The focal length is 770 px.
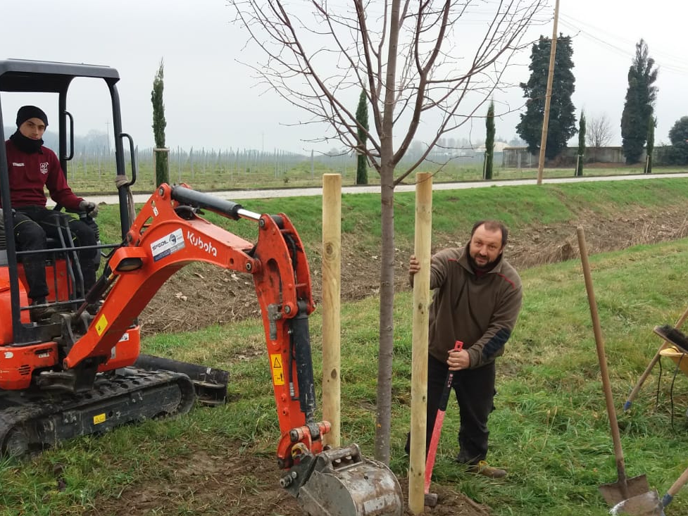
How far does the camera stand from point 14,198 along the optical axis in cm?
592

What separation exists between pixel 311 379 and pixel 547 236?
20.9 meters

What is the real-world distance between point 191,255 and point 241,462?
166cm

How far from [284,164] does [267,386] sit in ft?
136

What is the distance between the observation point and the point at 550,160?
63.0 meters

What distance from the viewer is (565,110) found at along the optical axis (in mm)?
62209

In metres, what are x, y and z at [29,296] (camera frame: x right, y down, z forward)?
(-2.44, 0.30, 5.92)

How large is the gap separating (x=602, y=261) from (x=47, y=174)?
13.5 meters

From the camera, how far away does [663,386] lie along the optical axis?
24.7 feet

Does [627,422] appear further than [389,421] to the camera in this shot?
Yes

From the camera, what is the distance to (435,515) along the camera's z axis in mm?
4657

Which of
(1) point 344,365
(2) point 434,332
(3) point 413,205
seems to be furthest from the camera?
(3) point 413,205

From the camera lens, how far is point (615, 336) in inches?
360

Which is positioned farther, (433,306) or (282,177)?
(282,177)

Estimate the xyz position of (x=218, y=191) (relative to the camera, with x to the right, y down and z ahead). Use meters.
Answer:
(-4.30, -2.27, 26.61)

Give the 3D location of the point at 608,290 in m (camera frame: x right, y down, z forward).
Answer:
(4.05, 0.51, 11.95)

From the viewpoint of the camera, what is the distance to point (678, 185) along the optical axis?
35.1m

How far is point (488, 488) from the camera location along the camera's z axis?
17.0ft

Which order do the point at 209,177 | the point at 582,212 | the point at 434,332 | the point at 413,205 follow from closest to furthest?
1. the point at 434,332
2. the point at 413,205
3. the point at 582,212
4. the point at 209,177

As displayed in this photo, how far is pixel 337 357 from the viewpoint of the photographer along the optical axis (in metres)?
4.22

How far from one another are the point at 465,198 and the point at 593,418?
17911 millimetres

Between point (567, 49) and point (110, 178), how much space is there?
123 ft

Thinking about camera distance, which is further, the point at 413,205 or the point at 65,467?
the point at 413,205
